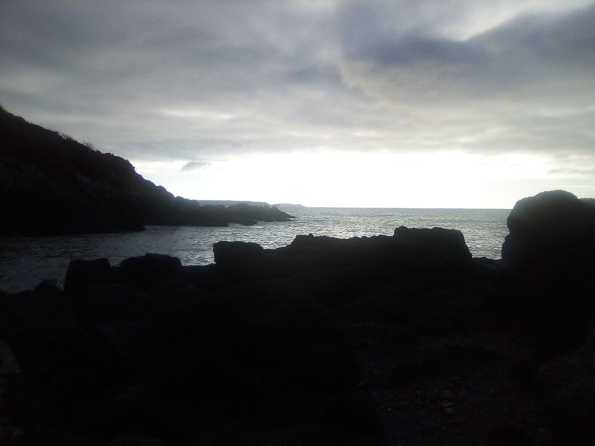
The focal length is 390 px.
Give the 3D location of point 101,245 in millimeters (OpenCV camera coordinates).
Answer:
(-17716, 1996, 34844)

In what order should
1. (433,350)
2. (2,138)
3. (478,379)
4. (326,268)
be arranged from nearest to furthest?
(478,379)
(433,350)
(326,268)
(2,138)

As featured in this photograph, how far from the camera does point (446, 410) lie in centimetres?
662

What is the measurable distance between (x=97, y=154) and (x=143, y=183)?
350 inches

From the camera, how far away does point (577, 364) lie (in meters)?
5.77

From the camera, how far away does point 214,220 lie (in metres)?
72.5

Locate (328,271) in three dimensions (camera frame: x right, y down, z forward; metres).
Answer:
(1.26, 1.94, 15.51)

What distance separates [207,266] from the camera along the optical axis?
18.6 metres

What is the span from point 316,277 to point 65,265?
17.5m

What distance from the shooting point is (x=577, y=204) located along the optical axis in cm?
930

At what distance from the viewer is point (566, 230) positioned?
8.95 meters

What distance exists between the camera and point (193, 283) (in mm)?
15359

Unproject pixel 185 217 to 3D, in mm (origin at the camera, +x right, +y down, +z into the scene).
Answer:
(-20198, -966, 69625)

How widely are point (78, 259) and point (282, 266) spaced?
8.38m

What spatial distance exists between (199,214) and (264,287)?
200ft

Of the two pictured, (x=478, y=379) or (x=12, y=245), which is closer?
(x=478, y=379)

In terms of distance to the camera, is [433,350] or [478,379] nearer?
[478,379]

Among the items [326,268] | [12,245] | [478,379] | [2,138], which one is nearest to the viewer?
[478,379]

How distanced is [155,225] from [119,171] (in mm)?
10469

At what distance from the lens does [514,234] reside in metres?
10.2

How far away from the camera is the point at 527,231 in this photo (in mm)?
9672

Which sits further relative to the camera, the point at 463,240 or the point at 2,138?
the point at 2,138

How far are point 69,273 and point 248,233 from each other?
41.9 m
